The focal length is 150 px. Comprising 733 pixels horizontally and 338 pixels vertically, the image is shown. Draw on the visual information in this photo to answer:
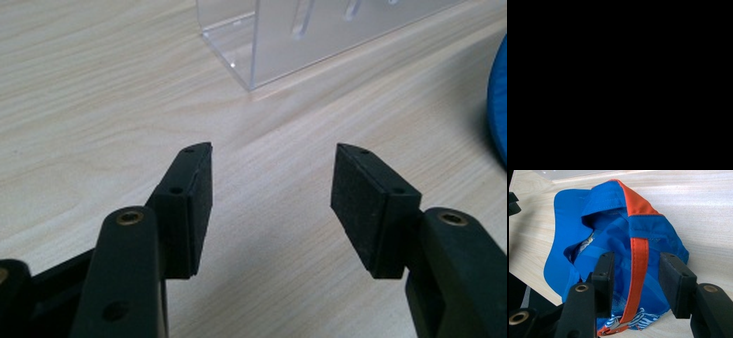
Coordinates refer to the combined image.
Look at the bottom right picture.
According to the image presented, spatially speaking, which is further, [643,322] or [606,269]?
[643,322]

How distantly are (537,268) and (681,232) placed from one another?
300mm

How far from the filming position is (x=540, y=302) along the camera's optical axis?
0.411 metres

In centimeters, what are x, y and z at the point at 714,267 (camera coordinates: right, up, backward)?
(9.1, -1.3, -14.6)

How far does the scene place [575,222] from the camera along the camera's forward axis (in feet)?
0.868

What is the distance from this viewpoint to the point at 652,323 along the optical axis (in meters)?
0.172

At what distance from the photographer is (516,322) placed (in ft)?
0.173

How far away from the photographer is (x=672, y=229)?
0.137 m

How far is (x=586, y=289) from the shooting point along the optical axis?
0.228 feet

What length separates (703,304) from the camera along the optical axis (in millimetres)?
61

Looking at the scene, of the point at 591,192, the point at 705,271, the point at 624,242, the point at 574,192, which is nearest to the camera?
the point at 705,271

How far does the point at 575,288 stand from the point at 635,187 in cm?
18.8

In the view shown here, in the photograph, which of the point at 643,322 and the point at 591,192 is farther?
the point at 591,192

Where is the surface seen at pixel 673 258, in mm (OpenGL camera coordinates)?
(32, -3, -91)

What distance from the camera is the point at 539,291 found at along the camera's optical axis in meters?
0.312

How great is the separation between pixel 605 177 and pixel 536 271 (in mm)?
240

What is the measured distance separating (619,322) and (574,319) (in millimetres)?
100
